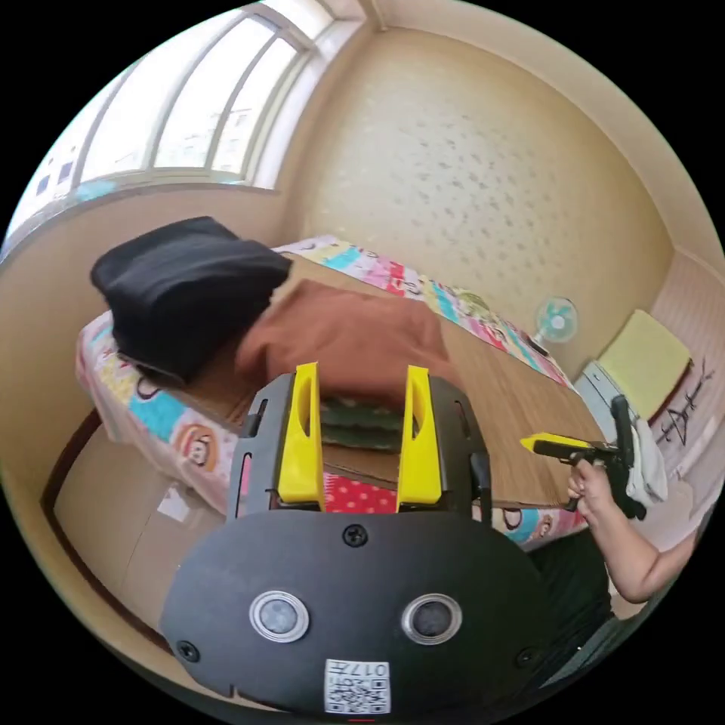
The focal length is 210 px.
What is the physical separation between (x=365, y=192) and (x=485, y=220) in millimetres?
1225

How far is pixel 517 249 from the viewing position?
165.3cm

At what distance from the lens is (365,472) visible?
15.12 inches

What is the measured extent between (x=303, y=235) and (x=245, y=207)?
82.0 cm

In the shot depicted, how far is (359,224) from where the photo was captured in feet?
6.15

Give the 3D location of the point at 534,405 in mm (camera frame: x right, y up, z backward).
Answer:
(840, -175, -859)

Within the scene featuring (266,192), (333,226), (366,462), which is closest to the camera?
(366,462)

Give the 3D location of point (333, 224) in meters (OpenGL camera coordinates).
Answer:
(-0.344, 1.528, -1.906)

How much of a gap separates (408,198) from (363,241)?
2.092 feet

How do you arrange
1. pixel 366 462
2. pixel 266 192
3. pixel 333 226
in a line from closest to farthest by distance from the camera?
pixel 366 462, pixel 266 192, pixel 333 226

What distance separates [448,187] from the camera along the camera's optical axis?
1504 mm

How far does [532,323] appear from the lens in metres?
2.02

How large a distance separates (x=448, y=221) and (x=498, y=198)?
604 mm

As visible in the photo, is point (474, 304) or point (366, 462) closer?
point (366, 462)

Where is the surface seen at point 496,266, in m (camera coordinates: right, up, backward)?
(1.356, 1.087, -1.812)

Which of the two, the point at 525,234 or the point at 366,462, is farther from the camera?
the point at 525,234

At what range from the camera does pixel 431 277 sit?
2037mm

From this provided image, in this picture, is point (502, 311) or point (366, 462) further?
point (502, 311)

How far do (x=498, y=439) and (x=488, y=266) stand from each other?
199.4 cm

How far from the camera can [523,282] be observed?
1.81 meters

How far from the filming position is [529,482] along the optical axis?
1.570 ft

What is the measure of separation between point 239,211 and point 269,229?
19.94 inches

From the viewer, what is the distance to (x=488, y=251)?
1.75 m
